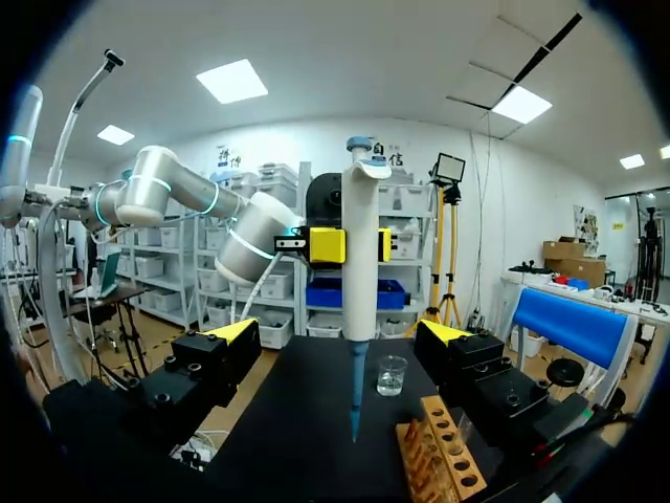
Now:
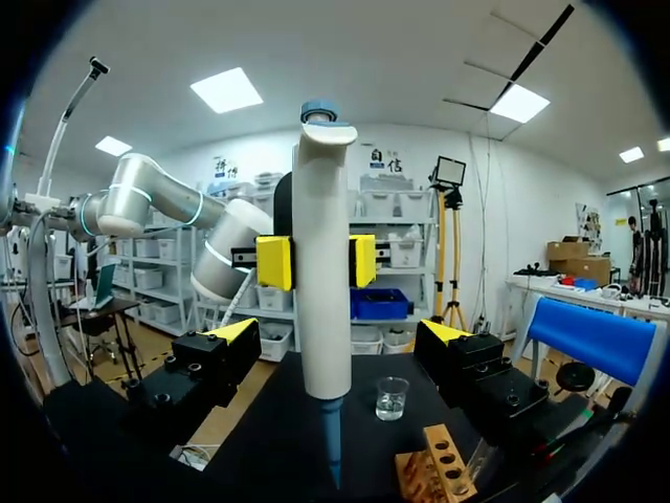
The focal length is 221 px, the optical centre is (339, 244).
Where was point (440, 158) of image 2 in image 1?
[440, 155]
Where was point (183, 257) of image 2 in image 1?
[185, 245]
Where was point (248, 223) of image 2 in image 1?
[271, 214]
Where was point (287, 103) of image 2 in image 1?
[291, 96]
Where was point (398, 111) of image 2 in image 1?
[401, 107]
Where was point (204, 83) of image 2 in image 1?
[210, 73]
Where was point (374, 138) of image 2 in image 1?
[376, 132]
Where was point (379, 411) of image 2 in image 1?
[380, 387]
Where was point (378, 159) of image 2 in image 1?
[380, 153]
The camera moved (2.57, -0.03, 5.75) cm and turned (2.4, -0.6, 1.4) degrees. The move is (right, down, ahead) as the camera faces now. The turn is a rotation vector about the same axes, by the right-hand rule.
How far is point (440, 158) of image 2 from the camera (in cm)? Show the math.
Match in image 1: (440, 155)
Lens distortion: too large to triangulate
Depth ≈ 146.1 cm
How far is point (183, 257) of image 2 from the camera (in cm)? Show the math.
Match in image 1: (185, 245)
Lens distortion: too large to triangulate
Depth ≈ 207.3 cm
